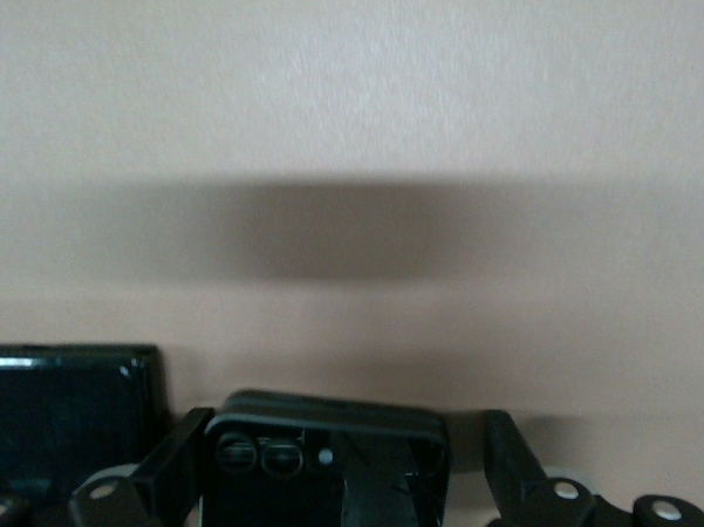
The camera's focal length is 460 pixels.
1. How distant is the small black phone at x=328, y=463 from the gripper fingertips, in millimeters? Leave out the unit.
37
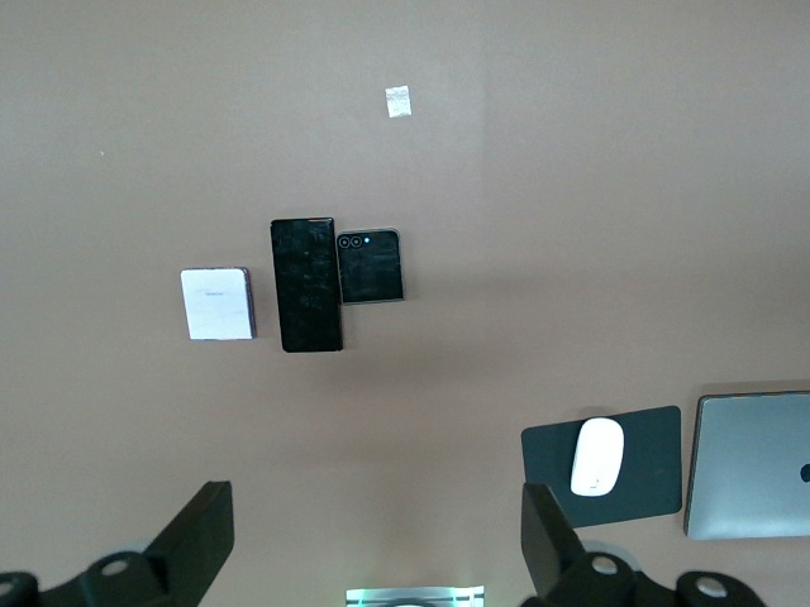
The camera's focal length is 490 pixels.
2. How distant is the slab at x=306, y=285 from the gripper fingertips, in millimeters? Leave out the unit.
427
